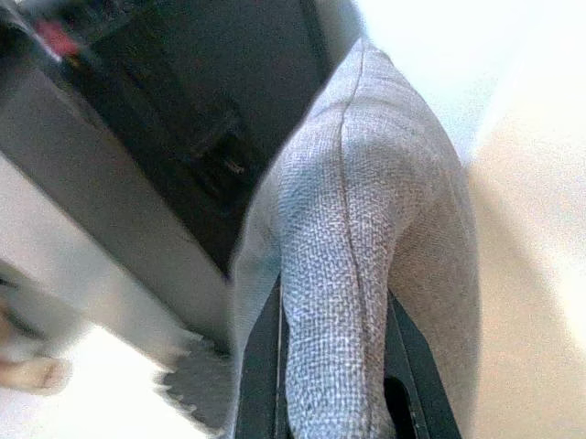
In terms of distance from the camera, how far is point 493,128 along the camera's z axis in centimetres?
29.5

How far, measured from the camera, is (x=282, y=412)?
0.205 feet

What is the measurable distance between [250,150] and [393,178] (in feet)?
1.06

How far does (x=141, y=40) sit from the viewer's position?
296 mm

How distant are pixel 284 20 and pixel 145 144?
0.755 feet

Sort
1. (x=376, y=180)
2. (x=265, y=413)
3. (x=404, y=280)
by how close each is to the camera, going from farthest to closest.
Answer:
(x=404, y=280) → (x=376, y=180) → (x=265, y=413)

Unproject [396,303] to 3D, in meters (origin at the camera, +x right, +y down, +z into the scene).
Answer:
(0.022, 0.019, 0.080)

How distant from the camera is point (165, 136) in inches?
12.75

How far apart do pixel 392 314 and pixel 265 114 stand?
36.6cm

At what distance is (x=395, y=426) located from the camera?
6.4cm

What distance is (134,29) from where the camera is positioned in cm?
29.2

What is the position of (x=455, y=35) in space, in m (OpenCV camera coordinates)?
(0.189, -0.210, 0.434)

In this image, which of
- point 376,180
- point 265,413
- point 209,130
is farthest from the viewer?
point 209,130

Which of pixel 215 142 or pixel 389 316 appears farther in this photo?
pixel 215 142

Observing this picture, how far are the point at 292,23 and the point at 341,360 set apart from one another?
17.85 inches

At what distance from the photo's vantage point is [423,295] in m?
0.11

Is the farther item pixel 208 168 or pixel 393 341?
pixel 208 168

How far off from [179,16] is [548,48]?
0.937 feet

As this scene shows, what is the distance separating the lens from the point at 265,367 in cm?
6.9

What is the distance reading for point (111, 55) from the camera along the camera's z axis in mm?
278

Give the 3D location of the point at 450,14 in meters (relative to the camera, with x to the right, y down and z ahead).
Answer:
(0.178, -0.228, 0.423)

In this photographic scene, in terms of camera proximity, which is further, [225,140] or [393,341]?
[225,140]

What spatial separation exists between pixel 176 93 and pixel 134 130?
0.168ft
